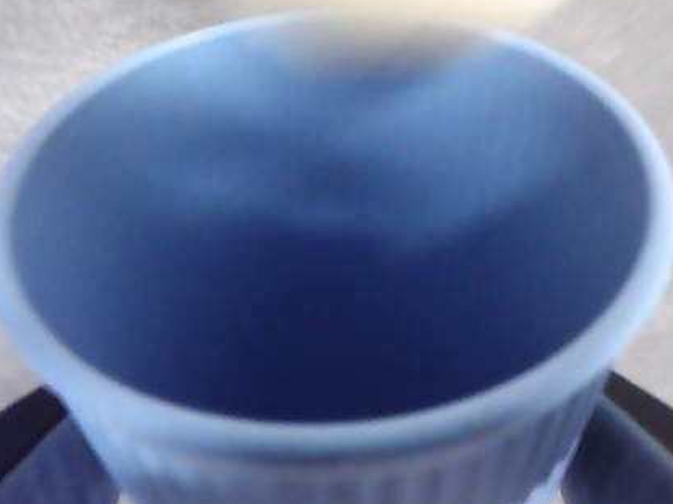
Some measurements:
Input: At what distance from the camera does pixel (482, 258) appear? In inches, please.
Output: 5.0 inches
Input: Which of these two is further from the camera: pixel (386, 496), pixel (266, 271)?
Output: Pixel (266, 271)
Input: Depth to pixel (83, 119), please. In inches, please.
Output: 3.8 inches
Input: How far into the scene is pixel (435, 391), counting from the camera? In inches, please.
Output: 5.7 inches
